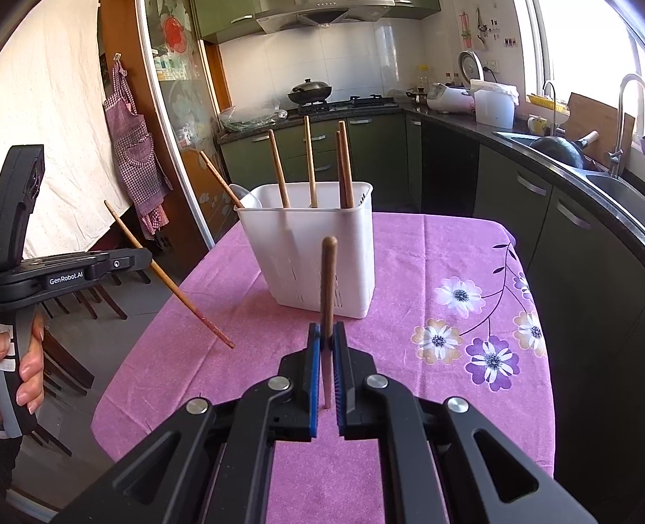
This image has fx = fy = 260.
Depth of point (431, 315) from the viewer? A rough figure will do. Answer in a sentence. The distance between the lens and point (431, 315) is 308 mm.
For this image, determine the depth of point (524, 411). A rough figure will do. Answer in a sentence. The estimated depth of point (524, 411) from the camera is 177 mm.
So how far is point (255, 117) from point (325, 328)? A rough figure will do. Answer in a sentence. Measured point to point, point (255, 117) and point (325, 328) are 1859 mm apart.
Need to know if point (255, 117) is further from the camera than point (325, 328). yes
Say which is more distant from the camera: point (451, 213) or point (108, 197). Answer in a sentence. Of the two, point (451, 213) and point (108, 197), the farther is point (451, 213).
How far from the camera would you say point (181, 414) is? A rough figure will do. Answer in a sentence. Point (181, 414) has a depth from the camera of 59 mm.
